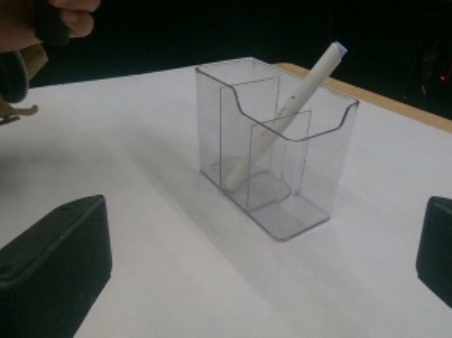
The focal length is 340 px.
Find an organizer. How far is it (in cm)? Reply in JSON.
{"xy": [284, 195], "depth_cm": 23.7}
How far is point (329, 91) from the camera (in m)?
0.249
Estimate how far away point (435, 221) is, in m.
0.081
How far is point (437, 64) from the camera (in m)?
1.929
